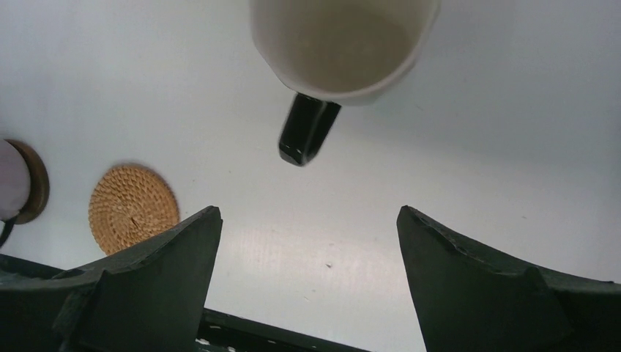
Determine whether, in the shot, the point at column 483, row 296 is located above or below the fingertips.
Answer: below
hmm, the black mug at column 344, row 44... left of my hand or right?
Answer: right
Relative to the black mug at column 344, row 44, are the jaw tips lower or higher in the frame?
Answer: lower
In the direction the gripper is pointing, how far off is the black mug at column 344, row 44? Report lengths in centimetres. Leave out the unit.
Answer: 14.4
